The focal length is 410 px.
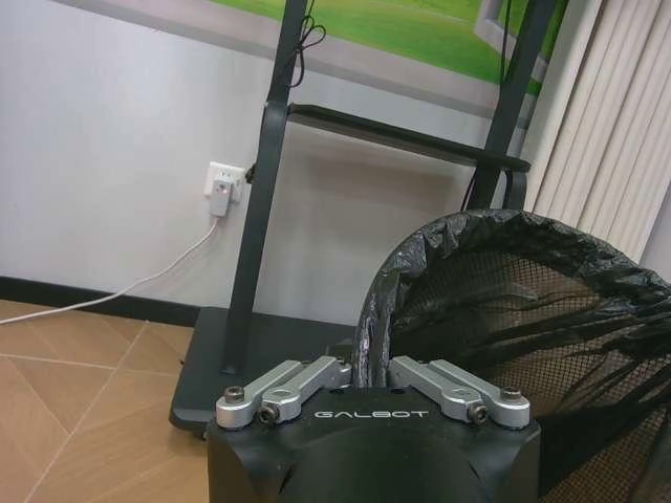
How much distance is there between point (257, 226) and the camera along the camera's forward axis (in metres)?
0.753

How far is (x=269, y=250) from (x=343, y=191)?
0.244 metres

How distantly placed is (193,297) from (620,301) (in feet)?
3.257

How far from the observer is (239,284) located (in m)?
0.755

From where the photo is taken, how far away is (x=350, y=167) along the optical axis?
3.408 feet

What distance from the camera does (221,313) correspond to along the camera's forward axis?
997 millimetres

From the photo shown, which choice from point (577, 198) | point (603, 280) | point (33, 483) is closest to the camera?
point (603, 280)

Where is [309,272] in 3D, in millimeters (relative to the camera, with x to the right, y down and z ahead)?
(-72, 40, 1102)

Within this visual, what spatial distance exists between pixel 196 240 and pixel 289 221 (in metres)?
0.238

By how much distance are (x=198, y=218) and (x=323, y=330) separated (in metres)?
0.420

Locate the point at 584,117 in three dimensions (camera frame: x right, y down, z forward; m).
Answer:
(0.568, -0.322, 0.936)

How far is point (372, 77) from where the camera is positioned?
98.8cm

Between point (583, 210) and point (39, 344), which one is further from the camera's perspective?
point (583, 210)

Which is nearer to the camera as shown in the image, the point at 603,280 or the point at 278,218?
the point at 603,280

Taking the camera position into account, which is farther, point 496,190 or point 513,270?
point 496,190

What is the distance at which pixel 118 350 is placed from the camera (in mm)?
910

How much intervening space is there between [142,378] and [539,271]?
2.667 feet

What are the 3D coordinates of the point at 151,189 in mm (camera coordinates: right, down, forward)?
(-446, -166, 987)

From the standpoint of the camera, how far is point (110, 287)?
103.6 cm

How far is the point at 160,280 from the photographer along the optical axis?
1.050 m

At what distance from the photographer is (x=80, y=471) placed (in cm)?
59.7

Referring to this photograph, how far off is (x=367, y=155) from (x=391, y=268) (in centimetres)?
87.2

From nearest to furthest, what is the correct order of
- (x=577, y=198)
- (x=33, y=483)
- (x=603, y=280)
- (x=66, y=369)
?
1. (x=603, y=280)
2. (x=33, y=483)
3. (x=66, y=369)
4. (x=577, y=198)
